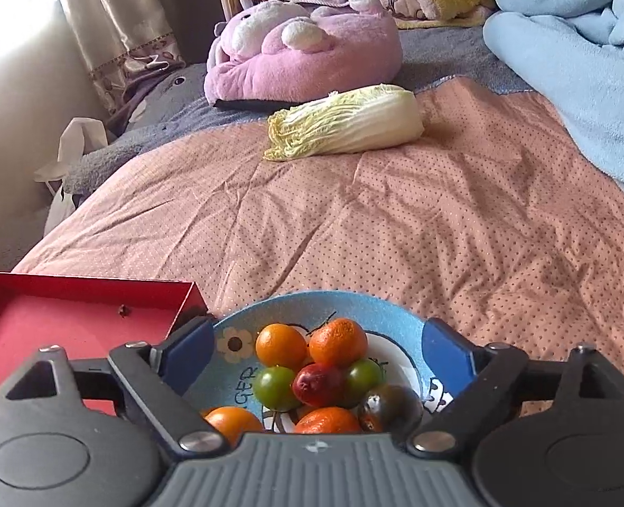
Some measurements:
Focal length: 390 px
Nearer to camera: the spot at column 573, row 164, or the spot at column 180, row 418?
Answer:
spot at column 180, row 418
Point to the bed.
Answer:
column 425, row 228
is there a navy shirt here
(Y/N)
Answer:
N
